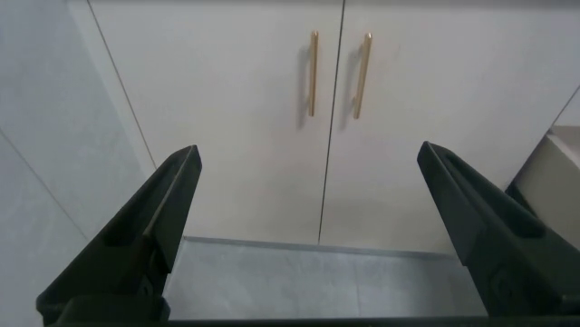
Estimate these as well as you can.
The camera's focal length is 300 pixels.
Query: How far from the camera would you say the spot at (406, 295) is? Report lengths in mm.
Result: I'd say 843 mm.
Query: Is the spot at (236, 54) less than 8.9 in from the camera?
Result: no
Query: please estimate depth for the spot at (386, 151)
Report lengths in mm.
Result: Depth: 601 mm.
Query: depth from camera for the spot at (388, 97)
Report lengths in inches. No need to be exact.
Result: The spot at (388, 97) sits about 20 in away.
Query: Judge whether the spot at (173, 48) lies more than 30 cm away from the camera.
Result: yes
